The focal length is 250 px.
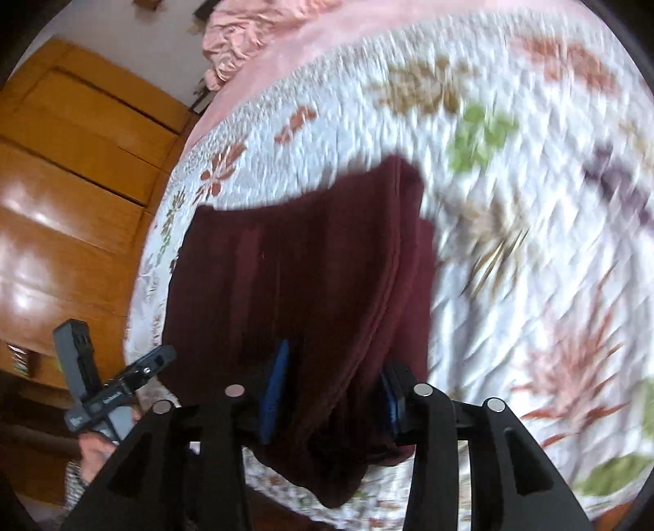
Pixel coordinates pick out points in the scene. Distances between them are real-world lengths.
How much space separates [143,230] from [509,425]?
201.2 cm

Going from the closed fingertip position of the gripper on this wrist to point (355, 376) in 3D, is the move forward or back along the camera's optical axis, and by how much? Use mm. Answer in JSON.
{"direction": "back", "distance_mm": 28}

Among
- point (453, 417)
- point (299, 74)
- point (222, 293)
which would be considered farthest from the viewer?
point (299, 74)

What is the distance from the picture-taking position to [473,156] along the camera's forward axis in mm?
157

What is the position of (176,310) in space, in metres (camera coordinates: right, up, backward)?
(-0.161, -0.035, -0.234)

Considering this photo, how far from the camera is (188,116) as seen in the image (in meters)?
1.707

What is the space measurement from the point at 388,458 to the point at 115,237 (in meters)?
1.930

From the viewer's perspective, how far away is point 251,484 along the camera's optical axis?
18.0 cm

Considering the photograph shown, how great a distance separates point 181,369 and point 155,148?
214.4 centimetres

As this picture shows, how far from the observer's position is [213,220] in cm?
24.7

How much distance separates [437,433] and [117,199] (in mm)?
2037

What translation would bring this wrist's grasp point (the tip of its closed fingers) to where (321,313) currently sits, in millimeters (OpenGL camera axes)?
(-4, 19, 3)

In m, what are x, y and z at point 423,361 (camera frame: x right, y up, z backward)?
(0.053, -0.046, -0.126)

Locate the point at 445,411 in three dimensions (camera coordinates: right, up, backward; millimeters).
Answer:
(37, -42, -64)

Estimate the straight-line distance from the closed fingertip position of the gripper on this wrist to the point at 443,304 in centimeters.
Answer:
7.8

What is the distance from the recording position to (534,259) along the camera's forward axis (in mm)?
116

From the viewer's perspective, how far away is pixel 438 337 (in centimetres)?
14.2

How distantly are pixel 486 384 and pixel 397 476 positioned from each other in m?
0.083

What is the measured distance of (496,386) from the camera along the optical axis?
111 millimetres

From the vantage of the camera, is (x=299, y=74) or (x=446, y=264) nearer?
(x=446, y=264)

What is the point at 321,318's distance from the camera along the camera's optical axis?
0.406 ft

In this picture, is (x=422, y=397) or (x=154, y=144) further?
(x=154, y=144)

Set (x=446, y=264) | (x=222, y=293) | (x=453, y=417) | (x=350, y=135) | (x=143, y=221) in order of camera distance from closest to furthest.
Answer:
(x=453, y=417), (x=446, y=264), (x=222, y=293), (x=350, y=135), (x=143, y=221)

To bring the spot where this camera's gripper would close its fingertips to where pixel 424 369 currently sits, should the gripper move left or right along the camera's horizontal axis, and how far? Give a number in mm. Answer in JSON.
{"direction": "right", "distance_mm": 53}

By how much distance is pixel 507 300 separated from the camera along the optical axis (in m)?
0.121

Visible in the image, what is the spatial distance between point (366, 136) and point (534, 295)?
0.210 meters

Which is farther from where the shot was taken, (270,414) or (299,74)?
(299,74)
